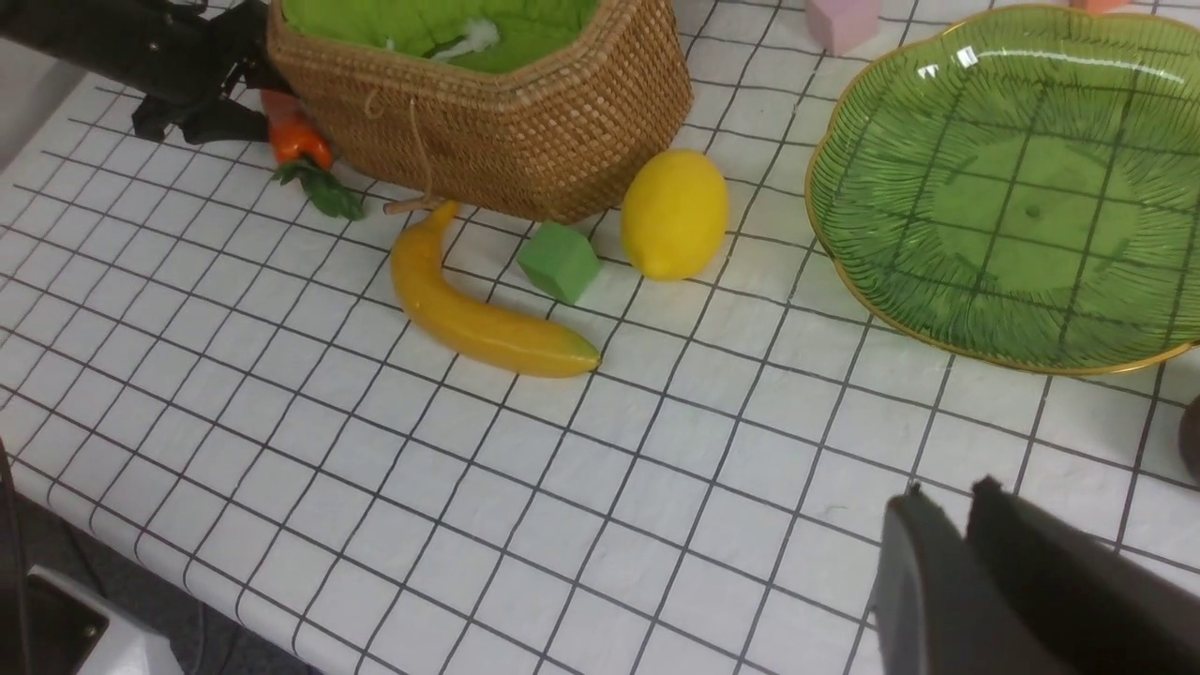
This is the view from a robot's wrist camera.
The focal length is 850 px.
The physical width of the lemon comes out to 6.6 centimetres.
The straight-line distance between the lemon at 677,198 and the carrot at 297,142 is 30.6 centimetres.
